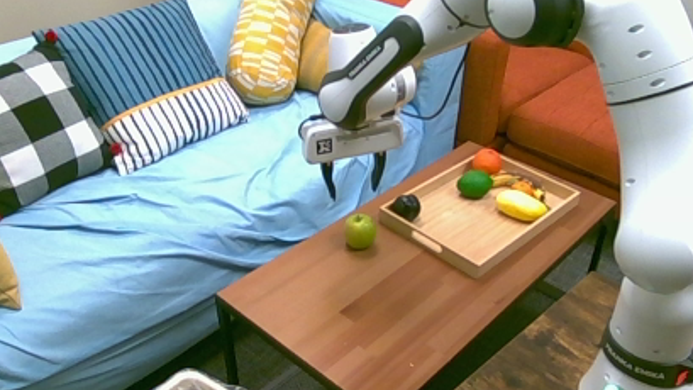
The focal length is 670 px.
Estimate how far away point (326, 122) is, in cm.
126.5
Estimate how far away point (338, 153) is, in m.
1.293
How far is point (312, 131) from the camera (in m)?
1.250
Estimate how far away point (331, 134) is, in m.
1.266
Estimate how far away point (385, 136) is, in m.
1.308
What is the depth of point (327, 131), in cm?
125.9
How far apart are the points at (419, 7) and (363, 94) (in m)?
0.162
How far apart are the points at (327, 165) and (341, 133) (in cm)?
7.4
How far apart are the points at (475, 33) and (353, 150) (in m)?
0.404
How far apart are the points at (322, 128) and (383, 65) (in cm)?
27.4
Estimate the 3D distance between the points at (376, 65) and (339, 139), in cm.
28.6
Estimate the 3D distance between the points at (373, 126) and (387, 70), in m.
0.282
